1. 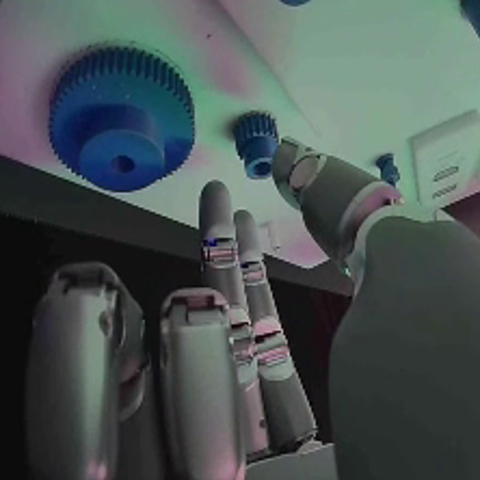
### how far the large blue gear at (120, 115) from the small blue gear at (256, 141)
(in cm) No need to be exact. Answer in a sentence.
From the large blue gear at (120, 115) to the small blue gear at (256, 141) it is 6 centimeters.

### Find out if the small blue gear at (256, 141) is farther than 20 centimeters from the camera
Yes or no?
no

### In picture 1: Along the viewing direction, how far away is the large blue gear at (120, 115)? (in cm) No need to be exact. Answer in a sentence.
Along the camera's viewing axis, the large blue gear at (120, 115) is 11 centimeters out.

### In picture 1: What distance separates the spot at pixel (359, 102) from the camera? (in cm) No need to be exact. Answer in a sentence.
The range from the camera to the spot at pixel (359, 102) is 13 centimeters.

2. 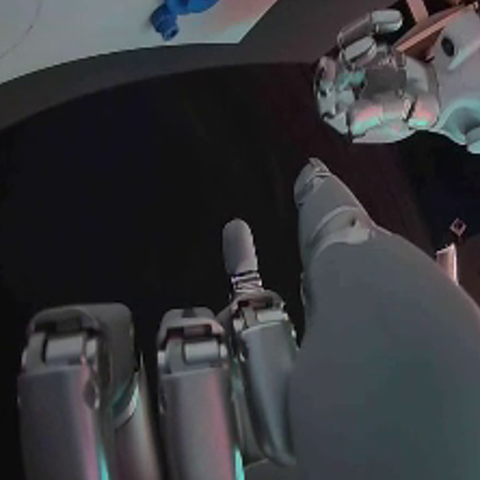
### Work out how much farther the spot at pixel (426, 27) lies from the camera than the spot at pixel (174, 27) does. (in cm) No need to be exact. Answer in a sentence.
Seen from the camera, the spot at pixel (426, 27) lies further off than the spot at pixel (174, 27) by about 96 centimeters.

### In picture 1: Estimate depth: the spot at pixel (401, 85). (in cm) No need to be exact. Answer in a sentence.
Relative to the camera, the spot at pixel (401, 85) sits at a depth of 12 centimeters.

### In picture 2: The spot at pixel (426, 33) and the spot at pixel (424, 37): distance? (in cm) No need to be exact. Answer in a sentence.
The spot at pixel (426, 33) and the spot at pixel (424, 37) sit about 3 centimeters from each other.

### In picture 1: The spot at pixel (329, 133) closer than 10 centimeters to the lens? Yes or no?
no

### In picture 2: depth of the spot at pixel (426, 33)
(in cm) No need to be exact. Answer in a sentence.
Looking through the camera, the spot at pixel (426, 33) is about 122 centimeters away.

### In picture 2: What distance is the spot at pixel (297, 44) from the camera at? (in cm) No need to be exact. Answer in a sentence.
Relative to the camera, the spot at pixel (297, 44) sits at a depth of 55 centimeters.

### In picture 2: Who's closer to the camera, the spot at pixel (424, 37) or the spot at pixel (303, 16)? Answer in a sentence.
Comparing the spot at pixel (424, 37) with the spot at pixel (303, 16), the nearer to the camera is the spot at pixel (303, 16).

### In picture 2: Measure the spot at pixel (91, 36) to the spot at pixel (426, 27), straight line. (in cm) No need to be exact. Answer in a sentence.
The estimated distance from the spot at pixel (426, 27) to the spot at pixel (91, 36) is 166 centimeters.

